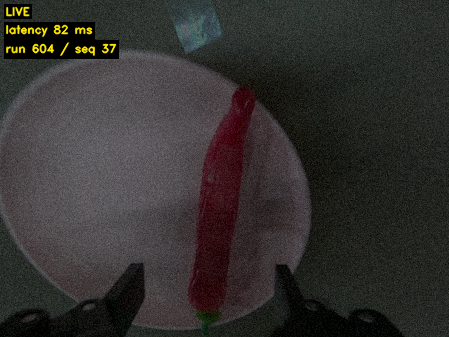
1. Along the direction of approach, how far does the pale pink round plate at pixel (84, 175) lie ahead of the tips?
around 2.1 cm
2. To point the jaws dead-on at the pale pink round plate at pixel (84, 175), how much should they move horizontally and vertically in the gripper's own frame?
left: 8.5 cm / up: 5.8 cm
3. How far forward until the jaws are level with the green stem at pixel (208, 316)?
around 2.7 cm
